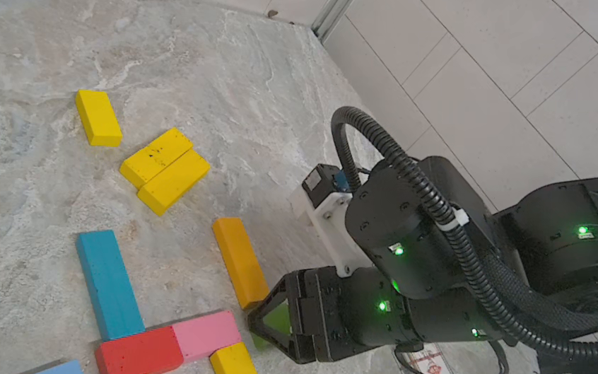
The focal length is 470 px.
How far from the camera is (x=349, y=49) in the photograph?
3.263ft

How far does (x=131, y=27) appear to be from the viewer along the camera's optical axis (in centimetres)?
60.2

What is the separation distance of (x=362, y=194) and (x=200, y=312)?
0.631 ft

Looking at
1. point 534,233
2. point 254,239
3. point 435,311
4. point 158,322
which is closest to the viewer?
point 534,233

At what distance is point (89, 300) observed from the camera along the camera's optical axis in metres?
0.360

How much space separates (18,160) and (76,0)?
26.6 centimetres

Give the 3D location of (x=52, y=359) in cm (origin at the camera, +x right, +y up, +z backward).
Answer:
(-17.4, -11.3, -32.1)

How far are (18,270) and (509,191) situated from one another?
72.6 cm

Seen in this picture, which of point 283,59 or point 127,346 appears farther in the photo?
point 283,59

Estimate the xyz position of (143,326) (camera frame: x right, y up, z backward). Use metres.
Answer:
(-0.123, -0.102, -0.362)

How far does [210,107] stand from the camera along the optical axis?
600mm

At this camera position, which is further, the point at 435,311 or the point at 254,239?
the point at 254,239

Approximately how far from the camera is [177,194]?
0.459m

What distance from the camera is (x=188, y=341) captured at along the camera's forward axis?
378mm

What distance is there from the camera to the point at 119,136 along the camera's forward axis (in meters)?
0.459

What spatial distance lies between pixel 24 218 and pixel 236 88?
357mm

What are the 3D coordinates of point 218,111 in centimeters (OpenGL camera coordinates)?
(-10.8, 9.1, -60.8)

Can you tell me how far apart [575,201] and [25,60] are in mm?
490

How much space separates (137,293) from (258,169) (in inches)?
9.28

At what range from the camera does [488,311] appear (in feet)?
0.916

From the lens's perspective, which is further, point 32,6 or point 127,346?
point 32,6

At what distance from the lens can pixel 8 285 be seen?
0.330 meters

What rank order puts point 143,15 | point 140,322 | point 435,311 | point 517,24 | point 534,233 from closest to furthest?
point 534,233 < point 435,311 < point 140,322 < point 143,15 < point 517,24
